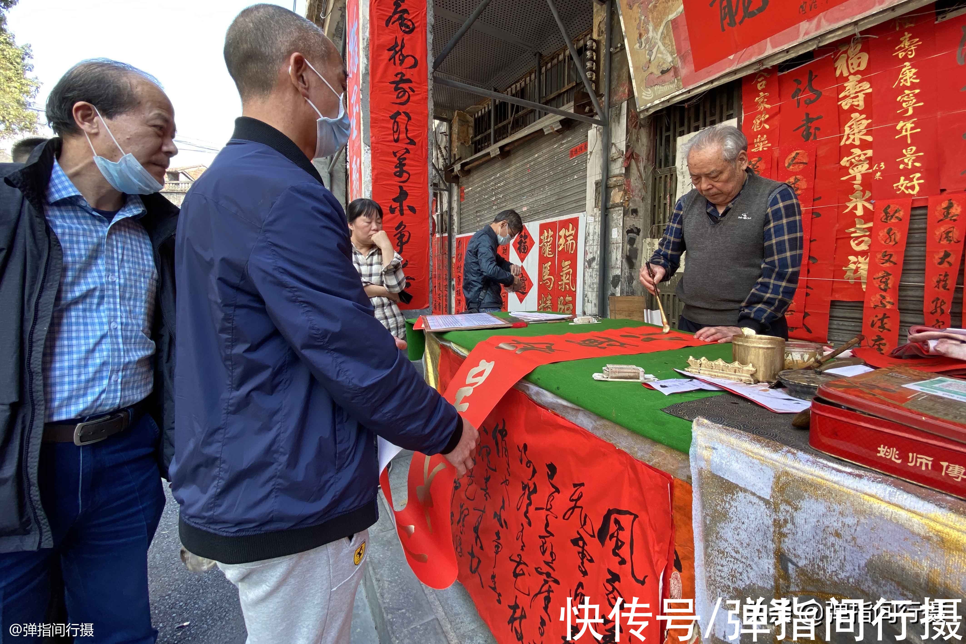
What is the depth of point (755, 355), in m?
1.140
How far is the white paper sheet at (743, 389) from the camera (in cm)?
98.8
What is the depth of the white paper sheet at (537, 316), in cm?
268.6
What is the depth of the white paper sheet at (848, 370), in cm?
111.1
